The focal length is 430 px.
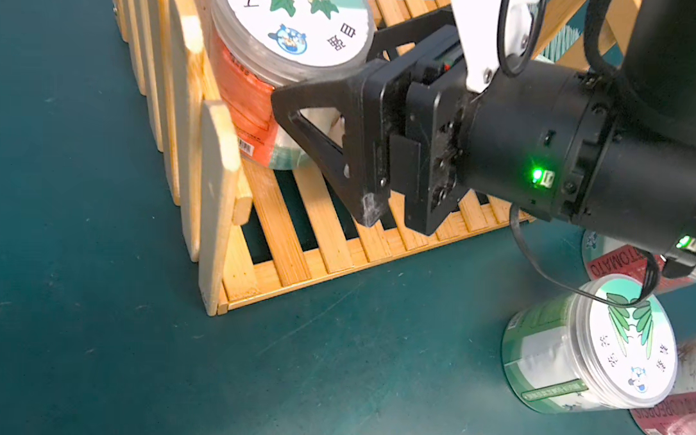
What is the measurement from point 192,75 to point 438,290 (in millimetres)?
231

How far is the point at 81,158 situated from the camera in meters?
0.279

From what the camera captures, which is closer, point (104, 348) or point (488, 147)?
point (488, 147)

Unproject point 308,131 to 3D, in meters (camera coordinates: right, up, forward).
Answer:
(-0.018, 0.036, 0.215)

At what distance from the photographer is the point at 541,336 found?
0.281 meters

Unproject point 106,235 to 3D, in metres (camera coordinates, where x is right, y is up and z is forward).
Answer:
(-0.140, -0.012, 0.266)

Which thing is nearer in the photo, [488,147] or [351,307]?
[488,147]

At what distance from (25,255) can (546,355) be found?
318 millimetres

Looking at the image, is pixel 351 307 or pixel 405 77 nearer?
pixel 405 77

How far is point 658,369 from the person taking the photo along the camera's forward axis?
0.832 ft

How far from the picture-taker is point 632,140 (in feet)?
0.501

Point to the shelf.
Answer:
[215, 189]

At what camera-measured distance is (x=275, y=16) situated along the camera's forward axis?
8.93 inches

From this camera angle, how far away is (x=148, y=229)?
0.274 m

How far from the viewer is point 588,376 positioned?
9.78 inches

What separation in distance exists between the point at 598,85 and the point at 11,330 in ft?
0.974

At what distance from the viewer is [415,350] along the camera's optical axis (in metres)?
0.298

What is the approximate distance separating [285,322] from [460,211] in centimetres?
15.6
